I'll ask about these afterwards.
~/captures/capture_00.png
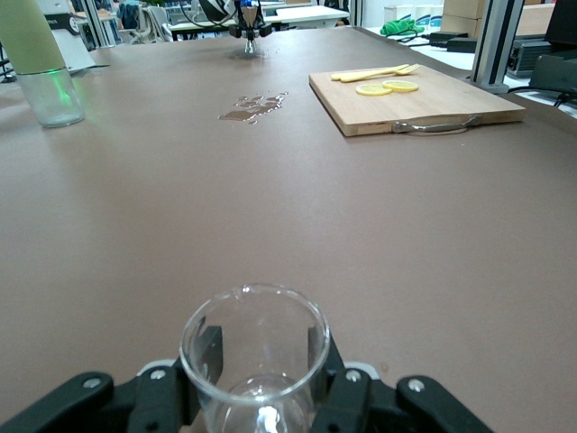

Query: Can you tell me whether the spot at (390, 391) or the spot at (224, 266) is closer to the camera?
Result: spot at (390, 391)
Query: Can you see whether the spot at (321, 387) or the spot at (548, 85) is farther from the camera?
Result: spot at (548, 85)
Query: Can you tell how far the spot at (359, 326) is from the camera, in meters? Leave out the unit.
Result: 0.196
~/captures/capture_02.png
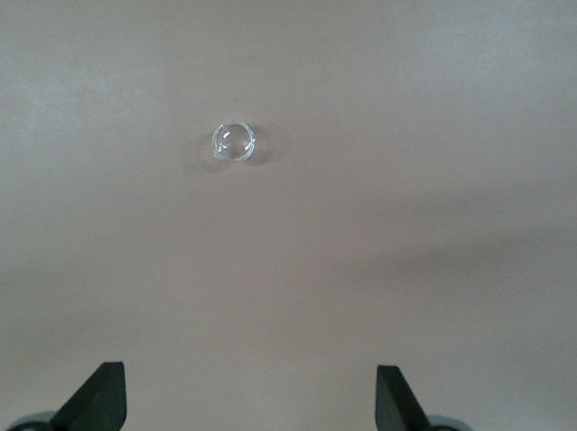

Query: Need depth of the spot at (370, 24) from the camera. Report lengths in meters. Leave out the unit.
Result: 0.528
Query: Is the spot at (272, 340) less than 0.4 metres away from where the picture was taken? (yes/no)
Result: no
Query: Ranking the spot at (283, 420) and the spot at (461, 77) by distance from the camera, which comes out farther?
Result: spot at (283, 420)
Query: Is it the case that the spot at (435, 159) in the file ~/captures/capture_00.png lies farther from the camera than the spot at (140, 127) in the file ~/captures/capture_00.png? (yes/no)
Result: no
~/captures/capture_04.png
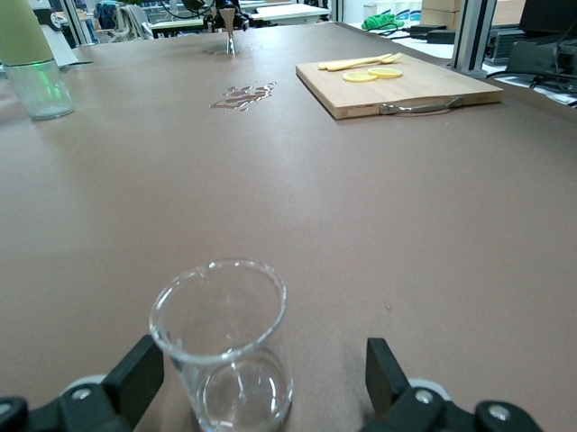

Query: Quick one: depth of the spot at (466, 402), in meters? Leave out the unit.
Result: 0.145
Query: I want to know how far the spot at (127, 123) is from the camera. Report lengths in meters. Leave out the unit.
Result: 0.521
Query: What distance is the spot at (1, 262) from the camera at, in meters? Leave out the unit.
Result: 0.248
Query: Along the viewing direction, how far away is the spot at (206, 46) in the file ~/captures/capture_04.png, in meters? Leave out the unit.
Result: 1.208
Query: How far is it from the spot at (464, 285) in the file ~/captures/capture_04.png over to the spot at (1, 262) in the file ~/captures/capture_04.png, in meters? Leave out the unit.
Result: 0.311
